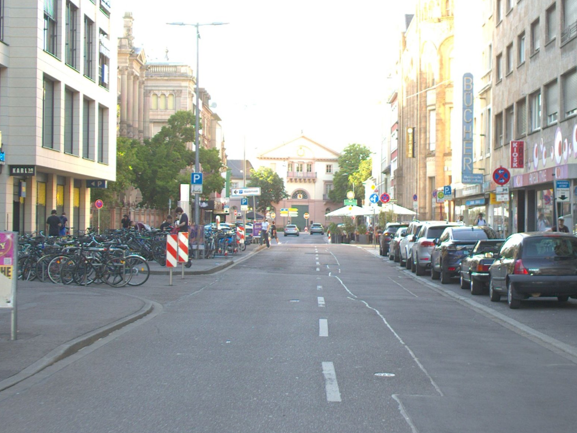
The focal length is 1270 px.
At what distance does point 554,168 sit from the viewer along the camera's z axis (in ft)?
166

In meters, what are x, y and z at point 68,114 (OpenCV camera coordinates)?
(-10.70, -4.94, 61.90)

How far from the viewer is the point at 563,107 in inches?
1967

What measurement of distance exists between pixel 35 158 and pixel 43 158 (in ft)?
1.27

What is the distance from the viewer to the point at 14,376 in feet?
42.6

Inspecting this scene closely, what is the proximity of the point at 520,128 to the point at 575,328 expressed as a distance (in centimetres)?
4108

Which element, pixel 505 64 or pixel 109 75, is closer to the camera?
pixel 505 64

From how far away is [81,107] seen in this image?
219ft

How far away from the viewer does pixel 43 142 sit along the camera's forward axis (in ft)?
186

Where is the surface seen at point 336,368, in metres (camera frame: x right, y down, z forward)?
(0.54, 1.70, 14.31)

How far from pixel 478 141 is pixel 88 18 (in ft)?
71.3

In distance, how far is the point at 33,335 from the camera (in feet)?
54.8

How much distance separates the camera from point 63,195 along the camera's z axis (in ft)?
219

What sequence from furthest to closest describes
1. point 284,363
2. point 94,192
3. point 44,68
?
point 94,192 > point 44,68 > point 284,363

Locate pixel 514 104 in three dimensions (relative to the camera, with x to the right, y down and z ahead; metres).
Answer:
(10.97, -5.41, 61.69)

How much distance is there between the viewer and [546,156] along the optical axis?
52213 millimetres

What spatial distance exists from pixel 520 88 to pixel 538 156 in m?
6.77

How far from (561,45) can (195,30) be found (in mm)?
14792

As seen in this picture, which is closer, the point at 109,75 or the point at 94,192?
the point at 109,75

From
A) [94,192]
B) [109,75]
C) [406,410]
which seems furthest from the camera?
[94,192]

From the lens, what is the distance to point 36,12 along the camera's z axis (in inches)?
2229

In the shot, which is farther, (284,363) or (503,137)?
(503,137)

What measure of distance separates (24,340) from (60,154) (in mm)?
45135
